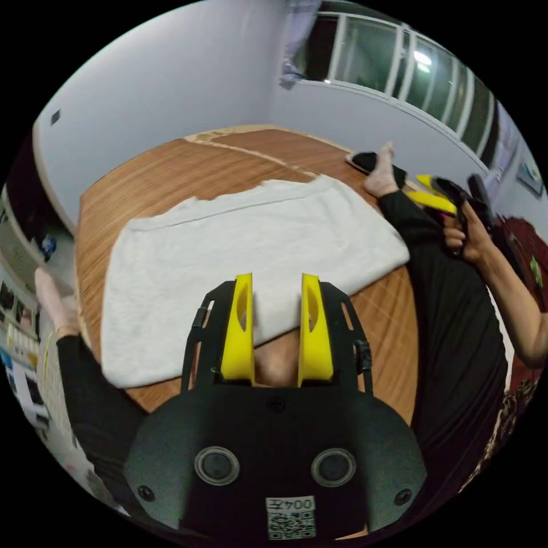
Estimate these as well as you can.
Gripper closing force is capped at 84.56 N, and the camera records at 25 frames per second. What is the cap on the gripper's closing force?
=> The gripper's closing force is capped at 84.56 N.
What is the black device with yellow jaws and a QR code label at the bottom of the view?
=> A gripper.
From the camera, how far is the spot at (184, 222)?
=> 12.1 inches, roughly.
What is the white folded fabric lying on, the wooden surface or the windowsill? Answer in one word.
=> Wooden surface.
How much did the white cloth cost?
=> Can't tell from the photo.
